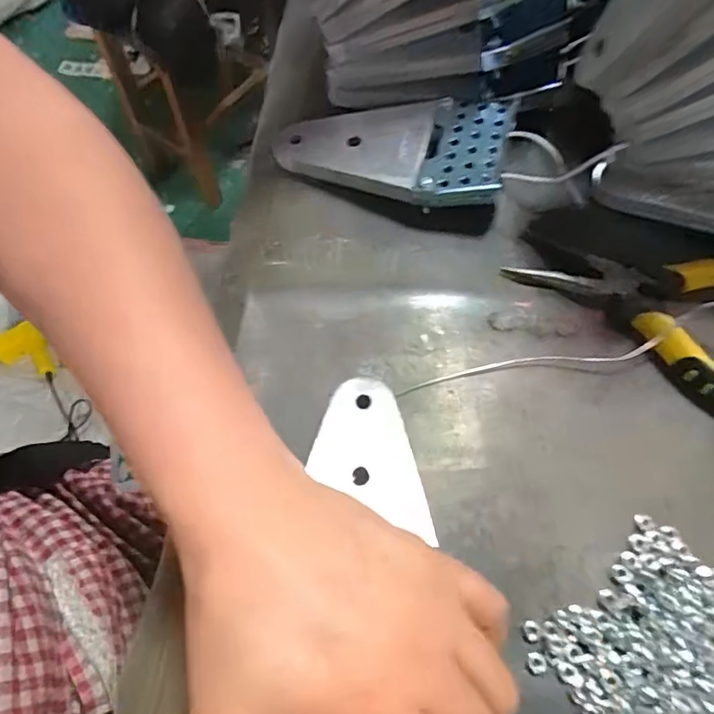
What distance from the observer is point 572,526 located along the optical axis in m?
0.235

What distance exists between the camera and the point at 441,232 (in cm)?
30.3

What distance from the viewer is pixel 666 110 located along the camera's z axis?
24.8cm

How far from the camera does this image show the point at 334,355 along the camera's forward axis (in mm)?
265

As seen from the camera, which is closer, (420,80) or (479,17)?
(479,17)

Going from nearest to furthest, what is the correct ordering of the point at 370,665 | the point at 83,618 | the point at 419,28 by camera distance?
1. the point at 370,665
2. the point at 83,618
3. the point at 419,28

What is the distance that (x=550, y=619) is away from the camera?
0.215 metres

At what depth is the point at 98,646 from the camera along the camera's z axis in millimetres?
258

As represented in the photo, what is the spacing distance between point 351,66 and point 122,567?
0.337 metres

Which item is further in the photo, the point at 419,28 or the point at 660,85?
the point at 419,28

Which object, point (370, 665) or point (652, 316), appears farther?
point (652, 316)

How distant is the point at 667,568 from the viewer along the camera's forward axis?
0.732ft

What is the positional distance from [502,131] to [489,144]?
0.012m

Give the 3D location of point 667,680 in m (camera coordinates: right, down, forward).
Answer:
(0.117, 0.123, 0.201)

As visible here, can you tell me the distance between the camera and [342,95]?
1.136ft

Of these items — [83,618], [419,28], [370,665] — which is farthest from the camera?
[419,28]

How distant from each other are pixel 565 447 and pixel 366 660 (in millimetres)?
146

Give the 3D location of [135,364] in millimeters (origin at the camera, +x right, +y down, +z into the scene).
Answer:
(-76, 3, 179)

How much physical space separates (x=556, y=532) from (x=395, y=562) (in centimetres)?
9.5

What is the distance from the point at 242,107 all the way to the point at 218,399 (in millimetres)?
1234

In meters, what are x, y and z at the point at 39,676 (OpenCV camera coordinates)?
(-0.133, 0.134, 0.209)

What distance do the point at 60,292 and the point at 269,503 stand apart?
0.114m

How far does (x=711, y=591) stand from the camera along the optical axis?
218mm
